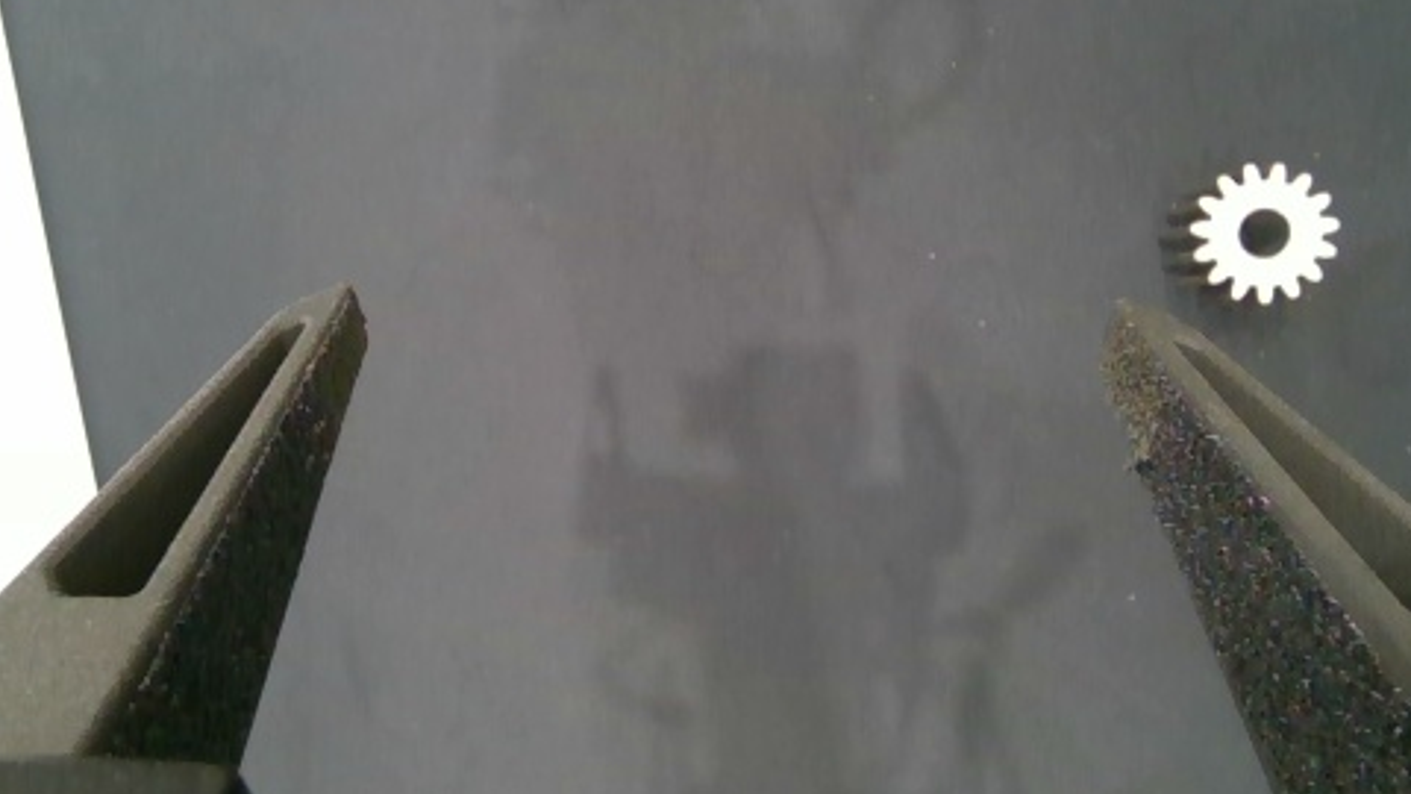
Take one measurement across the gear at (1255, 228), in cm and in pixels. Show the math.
Actual span ≈ 3.8 cm
Edges: (1255, 166), (1255, 289)
Apparent span = 289 - 166 = 123 px
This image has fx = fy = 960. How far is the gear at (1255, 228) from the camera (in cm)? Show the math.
Depth = focal length × actual span / apparent span = 960 × 3.8 / 123 = 29.7 cm
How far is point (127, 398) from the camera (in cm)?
36.1
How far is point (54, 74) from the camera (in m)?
0.359
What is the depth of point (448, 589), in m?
0.351
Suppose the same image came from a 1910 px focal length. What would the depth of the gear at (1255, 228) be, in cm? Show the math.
Depth = focal length × actual span / apparent span = 1910 × 3.8 / 123 = 59.0 cm
